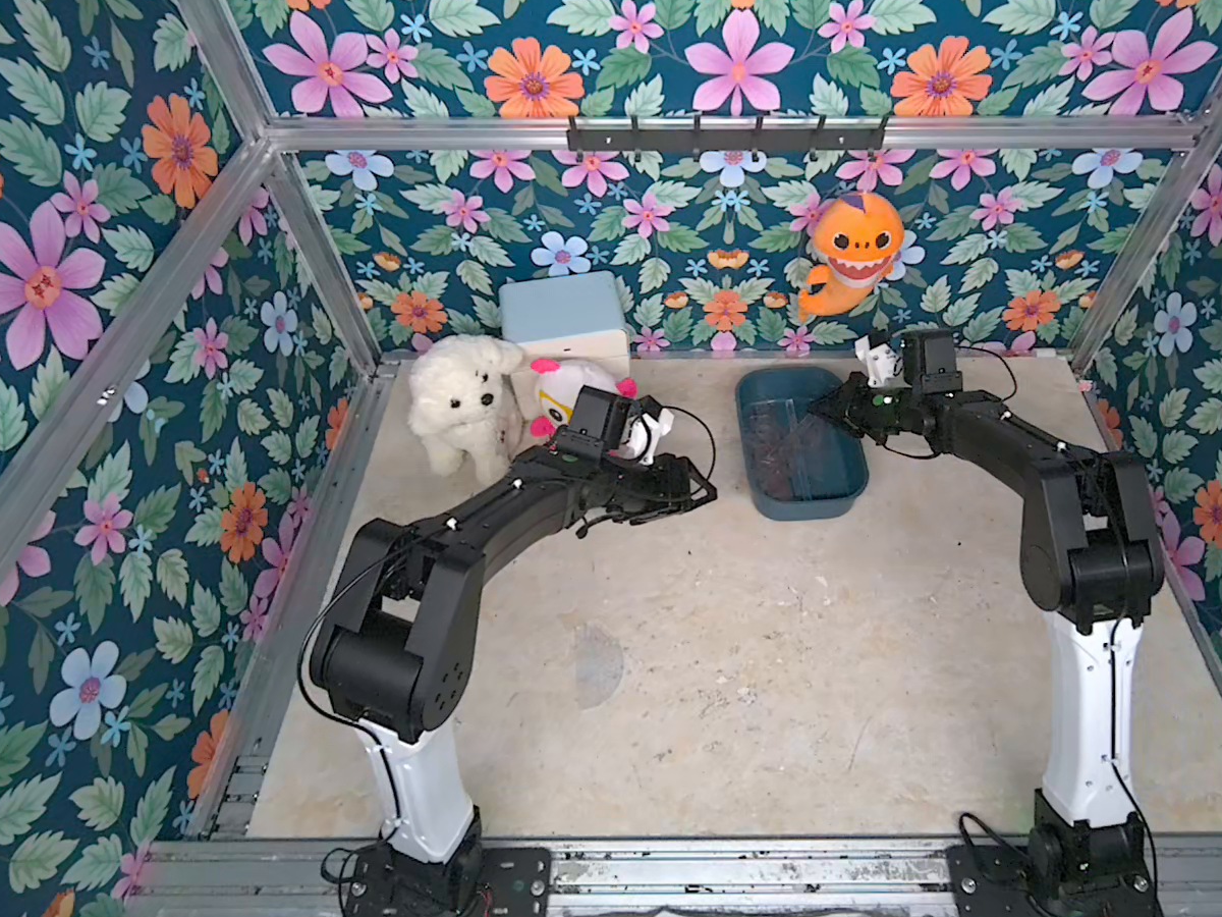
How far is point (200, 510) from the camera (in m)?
0.874
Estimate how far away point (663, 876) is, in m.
0.767
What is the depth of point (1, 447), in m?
0.621
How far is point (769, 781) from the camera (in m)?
0.823
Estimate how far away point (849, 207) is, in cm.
98.0
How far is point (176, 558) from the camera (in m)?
0.837
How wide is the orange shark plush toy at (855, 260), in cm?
10.1
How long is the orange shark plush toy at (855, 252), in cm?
17.8
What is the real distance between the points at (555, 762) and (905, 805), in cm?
38.8
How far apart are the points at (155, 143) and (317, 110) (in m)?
0.206
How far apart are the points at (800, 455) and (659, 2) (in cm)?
61.6
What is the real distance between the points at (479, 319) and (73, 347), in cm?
57.8
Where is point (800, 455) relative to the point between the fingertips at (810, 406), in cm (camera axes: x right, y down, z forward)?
-0.6, 7.2, 4.5
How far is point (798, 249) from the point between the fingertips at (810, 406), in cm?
24.3
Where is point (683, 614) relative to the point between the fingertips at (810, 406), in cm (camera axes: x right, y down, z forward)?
-17.8, 26.8, -10.3
